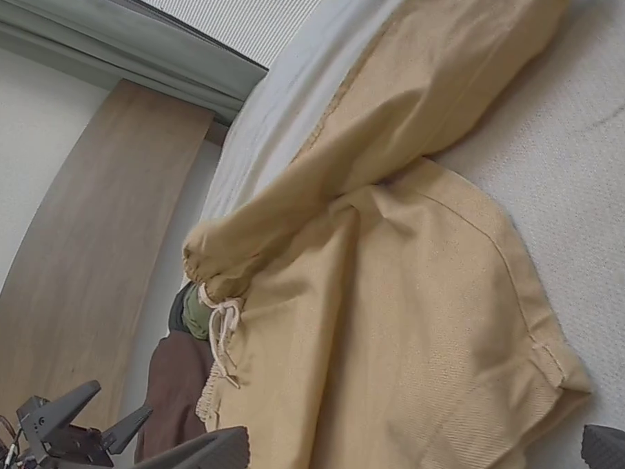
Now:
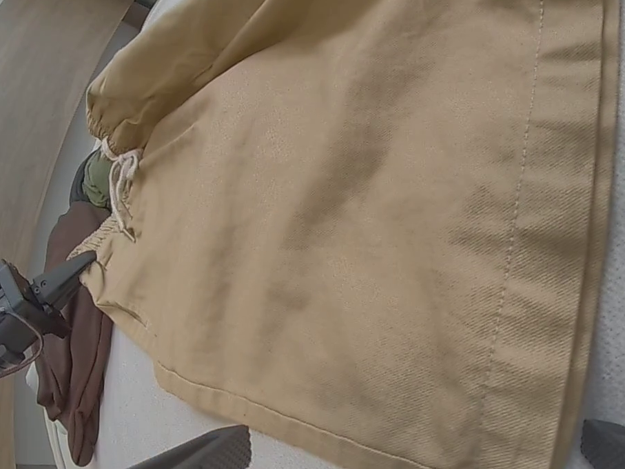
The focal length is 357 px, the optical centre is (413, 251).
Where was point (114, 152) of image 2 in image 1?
[212, 300]
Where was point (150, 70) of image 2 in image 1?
[246, 240]
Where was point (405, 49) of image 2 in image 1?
[529, 283]
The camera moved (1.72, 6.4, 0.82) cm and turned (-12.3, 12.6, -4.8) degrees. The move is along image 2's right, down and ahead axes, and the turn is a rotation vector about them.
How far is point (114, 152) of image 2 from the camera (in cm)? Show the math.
Match in image 1: (212, 300)
Lens distortion: too large to triangulate
Depth ≈ 30.9 cm
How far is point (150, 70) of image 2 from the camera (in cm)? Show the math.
Match in image 1: (246, 240)
Lens distortion: too large to triangulate
Depth ≈ 22.2 cm
